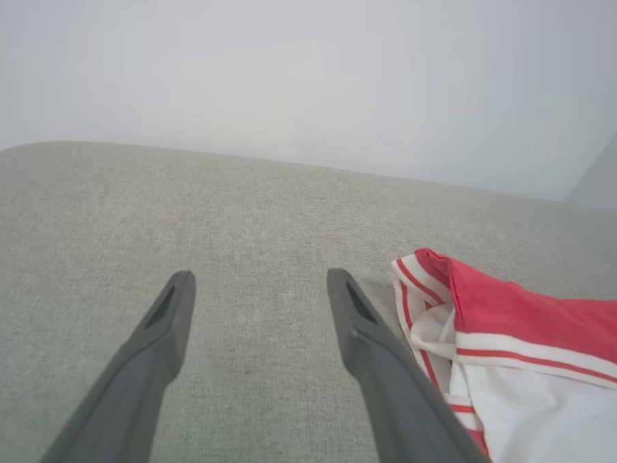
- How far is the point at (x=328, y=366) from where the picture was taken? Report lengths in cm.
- 20.7 cm
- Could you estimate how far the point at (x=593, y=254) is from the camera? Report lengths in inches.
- 14.0 in
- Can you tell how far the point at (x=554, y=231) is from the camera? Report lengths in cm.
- 37.5 cm
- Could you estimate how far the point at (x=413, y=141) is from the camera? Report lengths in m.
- 0.645 m
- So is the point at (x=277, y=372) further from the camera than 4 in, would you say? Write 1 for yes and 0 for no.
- 1
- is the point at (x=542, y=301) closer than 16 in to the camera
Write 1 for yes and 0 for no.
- 1
